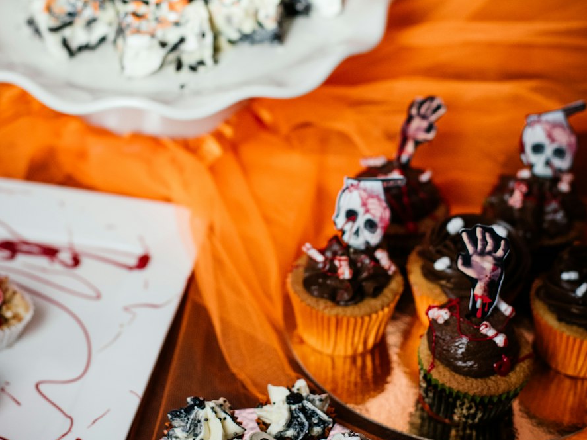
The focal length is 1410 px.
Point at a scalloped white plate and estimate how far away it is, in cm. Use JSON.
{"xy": [165, 92], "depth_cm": 88.2}
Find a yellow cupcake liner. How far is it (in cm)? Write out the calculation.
Location: (340, 327)
Opposite edges: (296, 324), (384, 330)
Size in the image = sqrt((384 - 296)^2 + (330 - 324)^2) = 88 px
Actual size ≈ 5.0 cm
Distance = focal length * actual size / size in the image = 1410 * 5.0 / 88 = 80.1 cm
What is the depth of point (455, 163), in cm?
92.0
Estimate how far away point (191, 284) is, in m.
0.855
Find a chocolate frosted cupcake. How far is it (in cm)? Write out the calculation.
Location: (474, 343)
Opposite edges: (464, 424), (486, 225)
Size in the image = sqrt((486 - 464)^2 + (424 - 225)^2) = 200 px
Actual size ≈ 10.8 cm
Distance = focal length * actual size / size in the image = 1410 * 10.8 / 200 = 76.1 cm
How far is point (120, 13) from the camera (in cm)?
91.7
